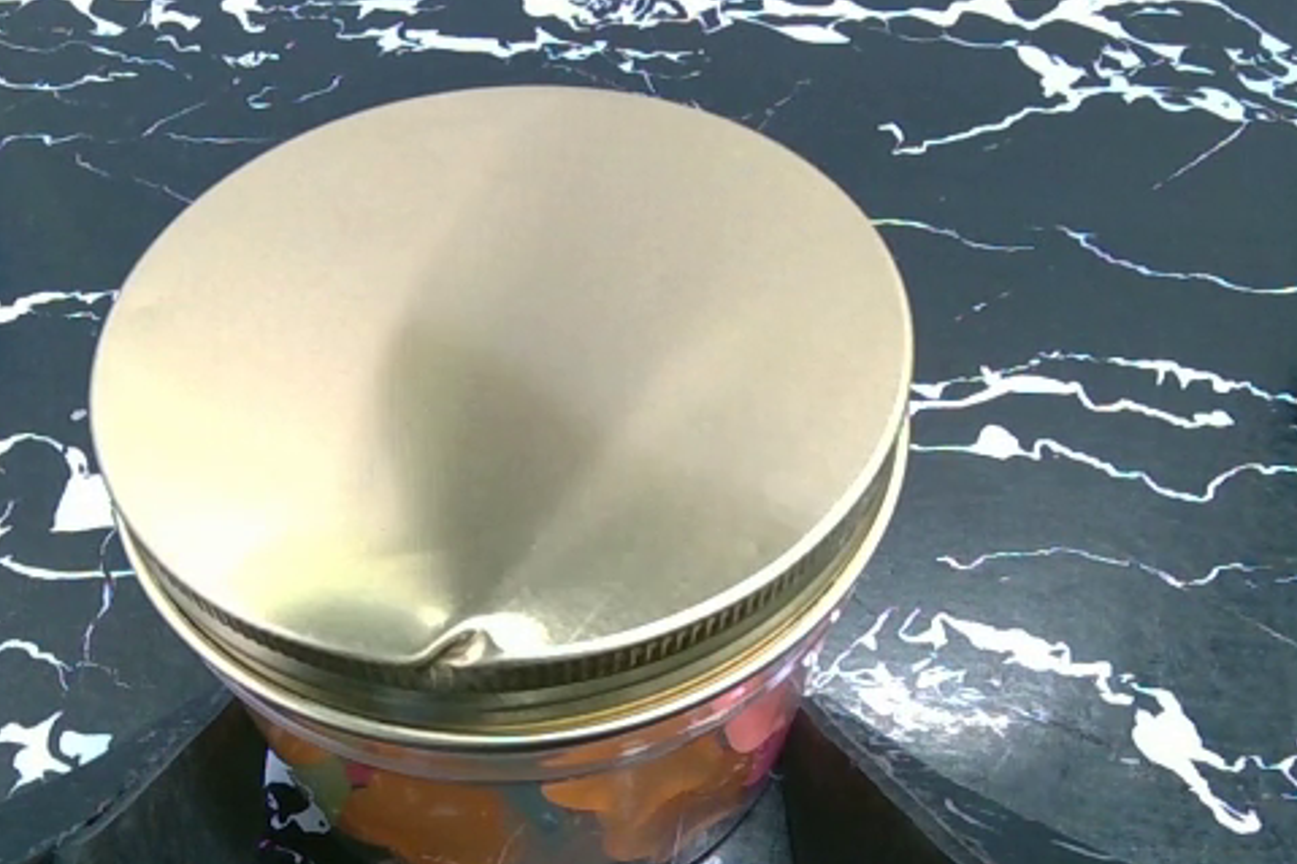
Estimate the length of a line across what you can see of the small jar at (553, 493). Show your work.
Actual span: about 7.9 cm
Opposite edges: (124, 293), (828, 622)
Span in pixels = sqrt((828 - 124)^2 + (622 - 293)^2) = 777 px
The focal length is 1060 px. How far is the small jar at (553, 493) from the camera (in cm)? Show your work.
Distance from the camera = focal length * actual span / span in pixels = 1060 * 7.9 / 777 = 10.8 cm
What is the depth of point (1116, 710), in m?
0.15
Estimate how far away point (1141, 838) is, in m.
0.14
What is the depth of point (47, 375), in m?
0.20
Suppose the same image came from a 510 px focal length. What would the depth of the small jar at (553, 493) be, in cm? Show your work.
Distance from the camera = focal length * actual span / span in pixels = 510 * 7.9 / 777 = 5.2 cm
